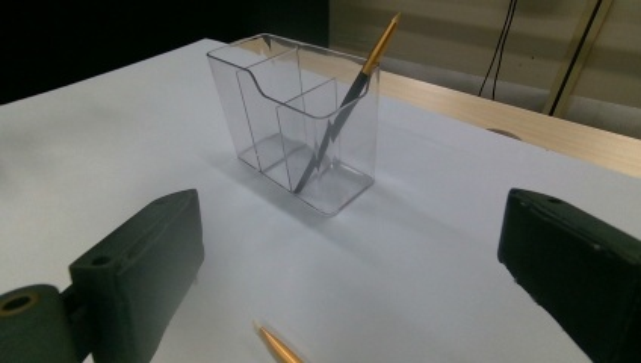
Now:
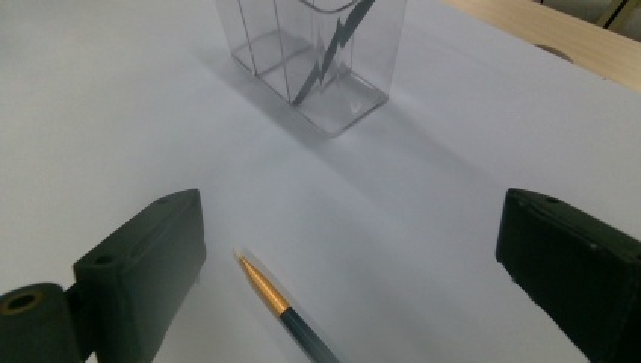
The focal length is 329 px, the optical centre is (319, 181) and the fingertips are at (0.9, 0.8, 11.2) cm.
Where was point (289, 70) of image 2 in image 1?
[290, 164]
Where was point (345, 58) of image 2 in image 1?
[335, 152]
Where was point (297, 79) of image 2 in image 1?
[295, 172]
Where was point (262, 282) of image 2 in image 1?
[284, 351]
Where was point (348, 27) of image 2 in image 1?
[337, 125]
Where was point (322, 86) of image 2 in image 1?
[319, 175]
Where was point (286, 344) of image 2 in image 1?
out of view
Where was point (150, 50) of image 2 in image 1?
[166, 159]
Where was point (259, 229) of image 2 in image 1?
[274, 301]
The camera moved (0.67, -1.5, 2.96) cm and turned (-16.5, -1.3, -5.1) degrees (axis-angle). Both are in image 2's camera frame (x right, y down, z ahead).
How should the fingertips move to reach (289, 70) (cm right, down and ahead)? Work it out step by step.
Same point in image 1: (290, 164)
Lens distortion: small
With the camera's turn undone = (290, 164) rotated by (16.5, 1.3, 5.1) degrees = (302, 63)
Disparity in x = 302 − 289 = 13 px
Pixels from centre = 302 − 319 = -17 px
Depth = (focal length × move right − pixels from centre × move ahead) ÷ disparity = (329 × 0.67 − (-17) × 2.96) ÷ 13 = (220.43 − (-50.32)) ÷ 13 = 270.75 ÷ 13 = 20.8 cm
Right of the camera = (x − centre x) × depth ÷ focal length = (289 − 319) × 20.8 ÷ 329 = -1.9 cm
Down from the camera = (y − centre y) × depth ÷ focal length = (70 − 181) × 20.8 ÷ 329 = -7.0 cm
From the fingertips = (right, down, depth) − fingertips = (-1.9, -7.0, 20.8) − (0.9, 0.8, 11.2) = (-2.8, -7.8, 9.6) cm
Between the fingers? no
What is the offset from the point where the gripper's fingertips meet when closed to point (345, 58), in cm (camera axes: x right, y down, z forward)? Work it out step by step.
Same point in image 1: (335, 152)
Lens distortion: small
With the camera's turn undone = (335, 152) rotated by (16.5, 1.3, 5.1) degrees = (351, 53)
Disparity in x = 351 − 345 = 6 px, too small to triangulate
Depth by eye ≈ 17.2 cm
Right of the camera = (x − centre x) × depth ÷ focal length = (345 − 319) × 17.2 ÷ 329 = 1.4 cm
Down from the camera = (y − centre y) × depth ÷ focal length = (58 − 181) × 17.2 ÷ 329 = -6.4 cm
From the fingertips = (right, down, depth) − fingertips = (1.4, -6.4, 17.2) − (0.9, 0.8, 11.2) = (0.5, -7.2, 6.0) cm
Between the fingers? no
